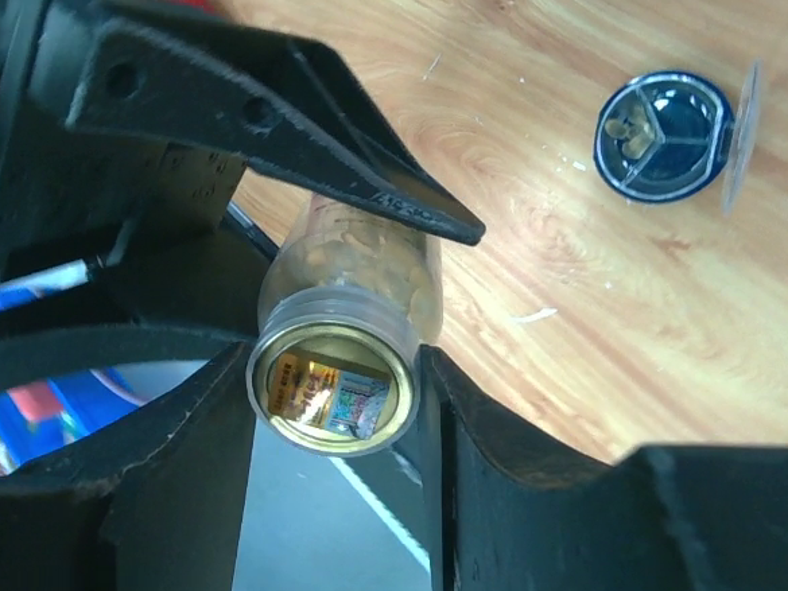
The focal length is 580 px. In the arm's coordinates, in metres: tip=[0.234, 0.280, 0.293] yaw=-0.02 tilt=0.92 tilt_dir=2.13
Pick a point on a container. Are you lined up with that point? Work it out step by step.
Container: at (350, 304)
Going straight down, the gripper lands at: (336, 352)
Gap right in the picture ≈ 0.015 m
Gap up in the picture ≈ 0.015 m
Picture right, in the arm's axes = (cos(yaw), sin(yaw)) = (cos(-0.02), sin(-0.02)) = (1.000, -0.020)
Picture up, in the arm's axes = (-sin(yaw), cos(yaw)) = (0.020, 1.000)
Move = gap right × picture right + gap up × picture up = 0.015 × (1.000, -0.020) + 0.015 × (0.020, 1.000) = (0.015, 0.015) m
New position = tip + move = (0.234, 0.280) + (0.015, 0.015) = (0.249, 0.295) m
Length of the move = √(0.015² + 0.015²) = 0.021 m
Lined up (within 0.02 m)? 0.021 ≥ 0.02, so no
